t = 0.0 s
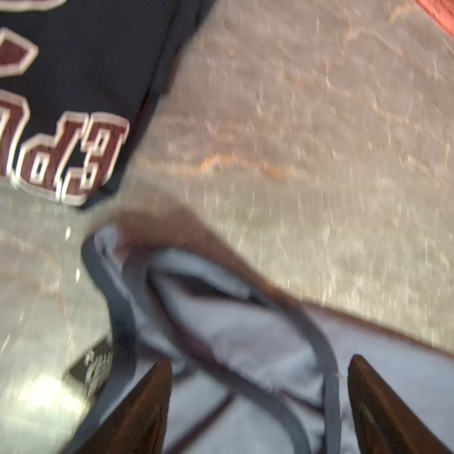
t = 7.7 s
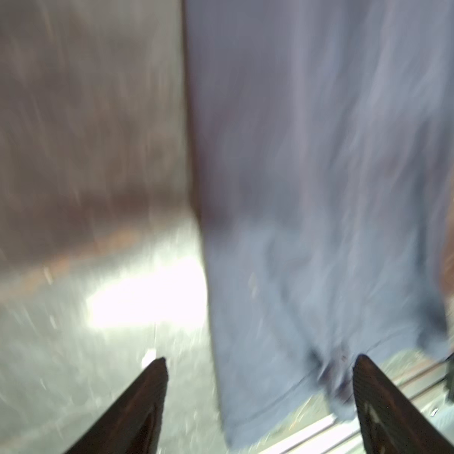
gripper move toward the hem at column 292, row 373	0.029m to the right / 0.114m down / 0.078m forward
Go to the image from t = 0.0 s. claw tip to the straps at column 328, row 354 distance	0.167m
